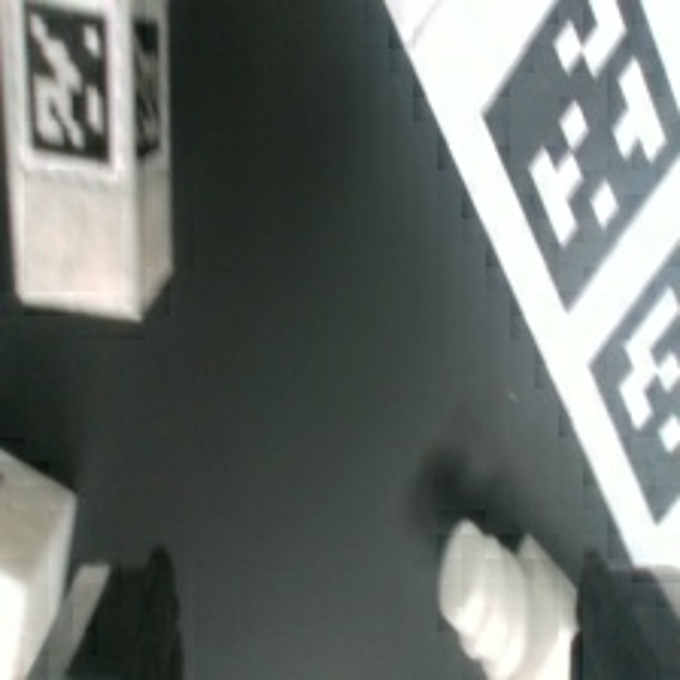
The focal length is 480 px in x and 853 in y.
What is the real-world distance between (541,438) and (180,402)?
0.416 feet

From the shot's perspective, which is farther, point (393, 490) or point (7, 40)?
point (393, 490)

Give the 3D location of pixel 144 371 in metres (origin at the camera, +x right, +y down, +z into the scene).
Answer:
(-0.068, 0.007, 0.162)

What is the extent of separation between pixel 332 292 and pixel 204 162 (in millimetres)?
47

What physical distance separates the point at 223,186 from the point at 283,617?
3.63 inches

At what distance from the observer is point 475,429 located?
0.170 metres

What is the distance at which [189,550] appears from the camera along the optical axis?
0.573 feet

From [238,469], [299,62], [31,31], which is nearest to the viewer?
[31,31]

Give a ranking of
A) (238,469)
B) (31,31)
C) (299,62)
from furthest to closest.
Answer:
(238,469)
(299,62)
(31,31)

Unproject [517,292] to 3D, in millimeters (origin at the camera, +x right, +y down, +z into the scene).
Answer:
(58, -8, 161)

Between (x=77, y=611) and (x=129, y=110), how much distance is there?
0.074 meters

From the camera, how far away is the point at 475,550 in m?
0.163

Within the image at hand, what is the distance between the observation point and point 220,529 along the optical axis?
0.173 metres

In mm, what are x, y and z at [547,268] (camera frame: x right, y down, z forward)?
(68, -12, 160)

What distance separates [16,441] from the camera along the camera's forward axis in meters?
0.165

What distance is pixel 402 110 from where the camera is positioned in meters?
0.150

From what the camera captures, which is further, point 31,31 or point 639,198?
point 639,198

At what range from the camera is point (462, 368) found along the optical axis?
165 mm

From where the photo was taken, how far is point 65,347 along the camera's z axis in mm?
160

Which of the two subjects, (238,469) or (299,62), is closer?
(299,62)

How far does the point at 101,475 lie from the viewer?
16.8cm

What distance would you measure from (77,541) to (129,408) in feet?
0.119

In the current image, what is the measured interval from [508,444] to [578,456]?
0.026 m
